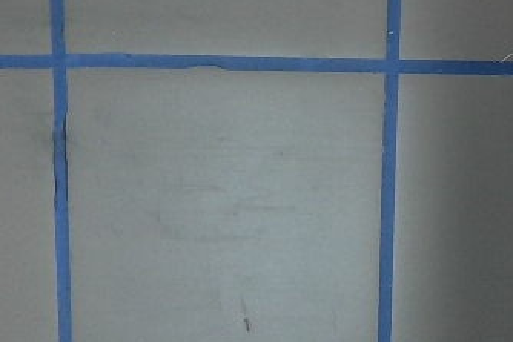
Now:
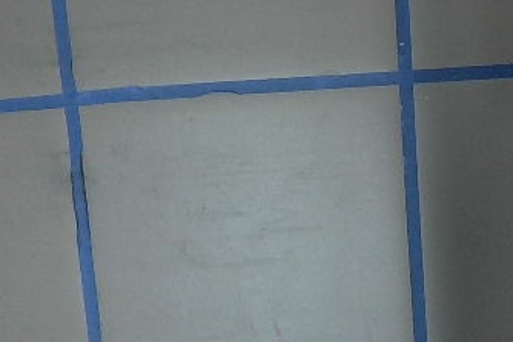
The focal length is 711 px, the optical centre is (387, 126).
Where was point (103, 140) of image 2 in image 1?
[88, 103]
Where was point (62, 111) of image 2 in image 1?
[50, 71]
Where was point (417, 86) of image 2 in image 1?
[402, 76]
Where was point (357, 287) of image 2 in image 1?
[326, 271]
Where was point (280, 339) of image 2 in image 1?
[246, 316]
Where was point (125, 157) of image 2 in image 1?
[107, 122]
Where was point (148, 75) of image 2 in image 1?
[137, 43]
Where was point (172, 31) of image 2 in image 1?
[164, 1]
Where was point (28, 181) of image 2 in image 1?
[11, 138]
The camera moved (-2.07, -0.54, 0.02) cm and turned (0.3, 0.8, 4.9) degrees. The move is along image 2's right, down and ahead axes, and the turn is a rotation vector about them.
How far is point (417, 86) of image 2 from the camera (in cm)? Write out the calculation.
Match in image 1: (402, 76)
Lens distortion: small
With the camera's turn undone = (402, 76) rotated by (-0.3, -0.8, -4.9) degrees = (388, 79)
Disparity in x = 388 - 417 = -29 px
Pixels from centre = 388 - 387 = 1 px
Depth = (focal length · move right - pixels from centre · move ahead) / disparity = (711 · (-2.07) - 1 · 0.02) / (-29) = (-1471.77 - 0.02) / (-29) = -1471.79 / (-29) = 50.8 cm
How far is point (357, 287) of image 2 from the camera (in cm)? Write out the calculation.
Match in image 1: (326, 271)
Lens distortion: small
With the camera's turn undone = (326, 271) rotated by (-0.3, -0.8, -4.9) degrees = (329, 280)
Disparity in x = 329 - 357 = -28 px
Pixels from centre = 329 - 387 = -58 px
Depth = (focal length · move right - pixels from centre · move ahead) / disparity = (711 · (-2.07) - (-58) · 0.02) / (-28) = (-1471.77 - (-1.16)) / (-28) = -1470.61 / (-28) = 52.5 cm
